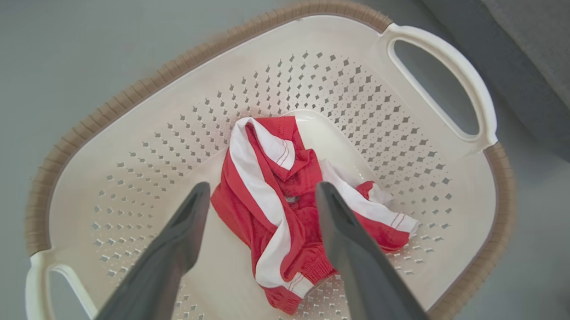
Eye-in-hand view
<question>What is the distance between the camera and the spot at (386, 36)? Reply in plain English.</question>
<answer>From where the picture was taken, the spot at (386, 36) is about 0.226 m away.</answer>
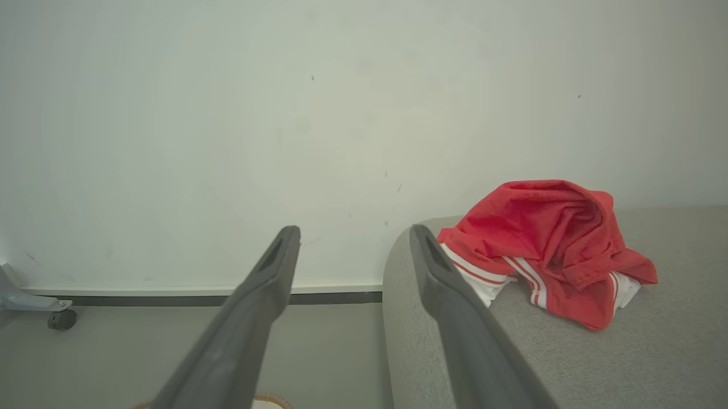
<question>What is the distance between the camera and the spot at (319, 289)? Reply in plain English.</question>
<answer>From where the picture was taken, the spot at (319, 289) is about 0.769 m away.</answer>
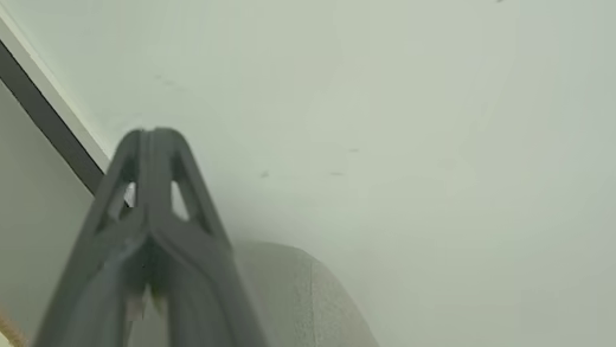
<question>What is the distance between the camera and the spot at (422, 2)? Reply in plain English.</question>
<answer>From where the picture was taken, the spot at (422, 2) is about 0.663 m away.</answer>
